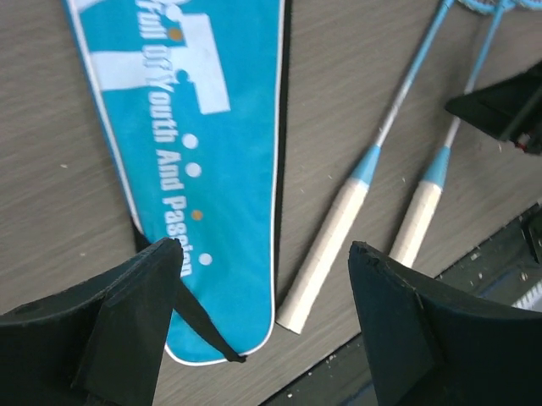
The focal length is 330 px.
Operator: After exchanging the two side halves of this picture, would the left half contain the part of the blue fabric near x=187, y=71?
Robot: No.
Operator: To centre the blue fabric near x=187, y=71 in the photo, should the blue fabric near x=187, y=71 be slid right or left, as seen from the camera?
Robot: Right.
